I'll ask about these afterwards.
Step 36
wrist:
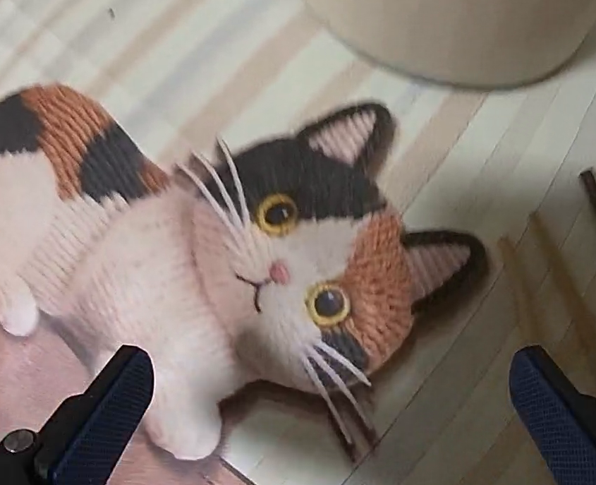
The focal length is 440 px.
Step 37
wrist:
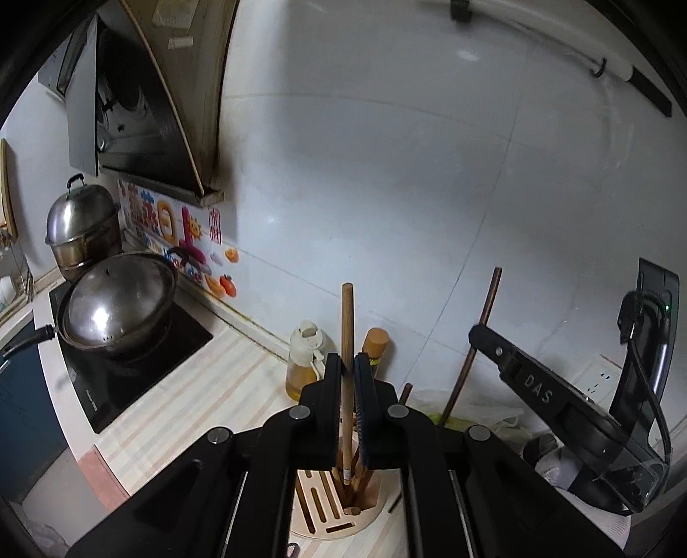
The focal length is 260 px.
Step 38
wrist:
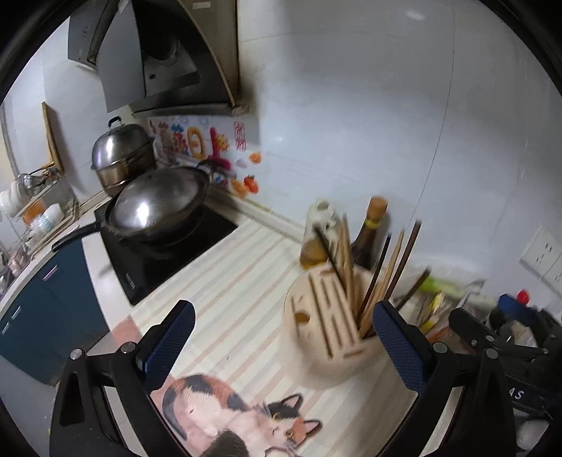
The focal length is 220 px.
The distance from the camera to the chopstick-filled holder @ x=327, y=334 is 22.4 centimeters.
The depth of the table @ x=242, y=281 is 51.1 centimeters.
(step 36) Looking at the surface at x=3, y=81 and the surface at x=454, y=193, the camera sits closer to the surface at x=454, y=193.
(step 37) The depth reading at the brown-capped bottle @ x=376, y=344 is 35.4 centimeters.
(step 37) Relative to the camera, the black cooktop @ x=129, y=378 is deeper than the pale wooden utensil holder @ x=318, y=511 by 22.7 centimeters.
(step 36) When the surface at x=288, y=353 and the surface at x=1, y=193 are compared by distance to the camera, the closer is the surface at x=288, y=353.
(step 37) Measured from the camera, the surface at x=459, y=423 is 36.3 centimeters away.
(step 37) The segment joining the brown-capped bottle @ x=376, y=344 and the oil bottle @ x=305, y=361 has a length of 13.7 centimeters.
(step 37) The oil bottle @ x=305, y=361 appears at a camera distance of 42.4 centimeters.
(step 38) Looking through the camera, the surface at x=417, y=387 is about 5.8 centimeters away.
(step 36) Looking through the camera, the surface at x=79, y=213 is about 17.4 centimeters away.
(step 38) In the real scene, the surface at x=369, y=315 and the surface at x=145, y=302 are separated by 51.0 centimeters, point to point.
